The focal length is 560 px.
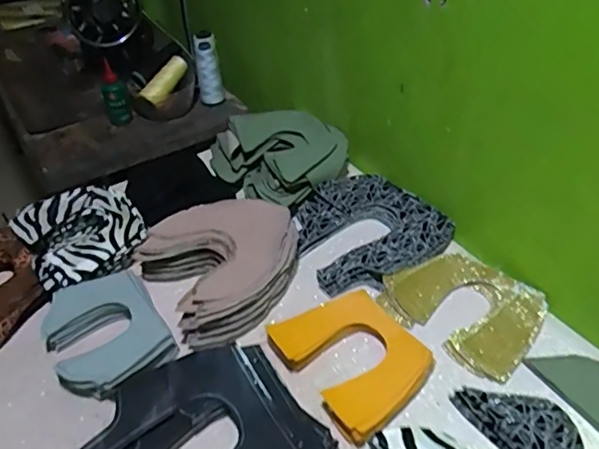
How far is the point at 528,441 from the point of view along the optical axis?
0.520m

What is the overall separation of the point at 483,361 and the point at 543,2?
360 mm

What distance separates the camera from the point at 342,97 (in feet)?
2.796

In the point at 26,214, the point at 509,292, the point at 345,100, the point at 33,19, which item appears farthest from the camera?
the point at 33,19

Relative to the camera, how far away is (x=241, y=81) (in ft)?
3.681

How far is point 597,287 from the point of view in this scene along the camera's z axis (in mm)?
573

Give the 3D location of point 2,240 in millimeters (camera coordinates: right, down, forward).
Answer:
(-387, 20, 729)

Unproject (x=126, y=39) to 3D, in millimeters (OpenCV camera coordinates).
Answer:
(-321, -342, 1037)

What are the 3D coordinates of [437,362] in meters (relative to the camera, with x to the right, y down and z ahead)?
(0.146, 0.145, 0.596)

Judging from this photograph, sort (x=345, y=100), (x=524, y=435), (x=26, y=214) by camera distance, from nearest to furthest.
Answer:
(x=524, y=435) → (x=26, y=214) → (x=345, y=100)

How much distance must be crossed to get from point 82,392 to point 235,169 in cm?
37.3

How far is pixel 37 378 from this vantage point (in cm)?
61.5

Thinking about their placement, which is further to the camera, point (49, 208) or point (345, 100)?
point (345, 100)

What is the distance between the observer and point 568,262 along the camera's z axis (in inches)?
23.52

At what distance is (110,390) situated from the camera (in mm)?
575

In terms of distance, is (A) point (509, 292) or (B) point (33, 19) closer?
(A) point (509, 292)

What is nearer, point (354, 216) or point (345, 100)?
point (354, 216)

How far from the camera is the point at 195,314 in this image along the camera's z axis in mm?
612

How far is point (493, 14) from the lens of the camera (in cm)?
56.1

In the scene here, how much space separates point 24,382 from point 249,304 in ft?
0.855

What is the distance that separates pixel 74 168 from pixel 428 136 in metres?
0.600

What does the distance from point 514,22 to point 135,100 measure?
669 mm

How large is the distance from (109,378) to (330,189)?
37.6cm
